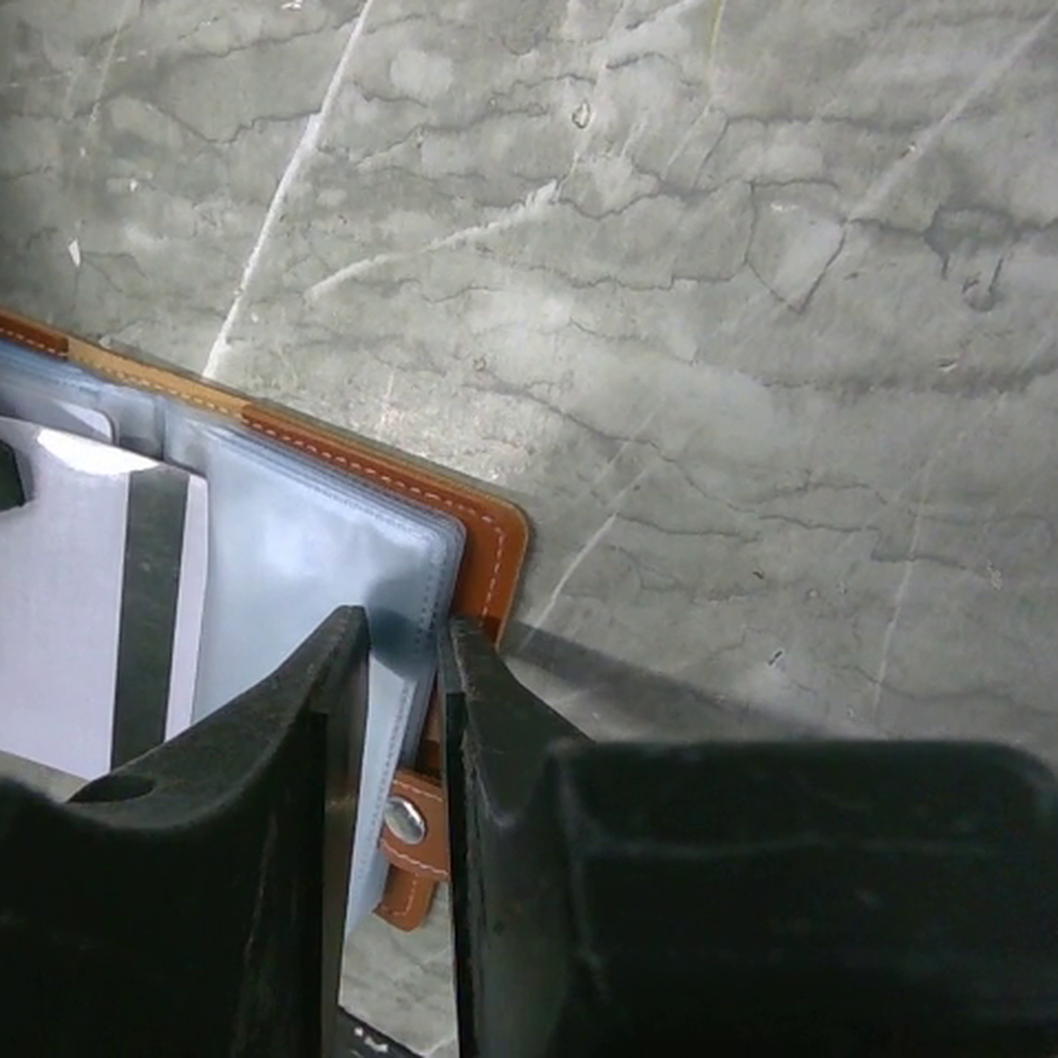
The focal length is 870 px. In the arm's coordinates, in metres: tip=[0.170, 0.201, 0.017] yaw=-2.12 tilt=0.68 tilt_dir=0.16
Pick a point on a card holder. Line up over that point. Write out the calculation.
Card holder: pixel (195, 407)
Going straight down, the gripper lands at: (420, 617)
Error right in the image ≈ -0.053 m
Error up in the image ≈ 0.029 m
Image right, in the arm's axes = (cos(yaw), sin(yaw)) = (cos(-2.12), sin(-2.12)) = (-0.522, -0.853)
Image up, in the arm's axes = (-sin(yaw), cos(yaw)) = (0.853, -0.522)
Move = error right · image right + error up · image up = -0.053 · (-0.522, -0.853) + 0.029 · (0.853, -0.522) = (0.052, 0.030) m
Goal = tip + move = (0.170, 0.201) + (0.052, 0.030) = (0.222, 0.231) m
Length of the move = √(0.052² + 0.030²) = 0.060 m
Already lined up (within 0.02 m)? 0.060 ≥ 0.02, so no
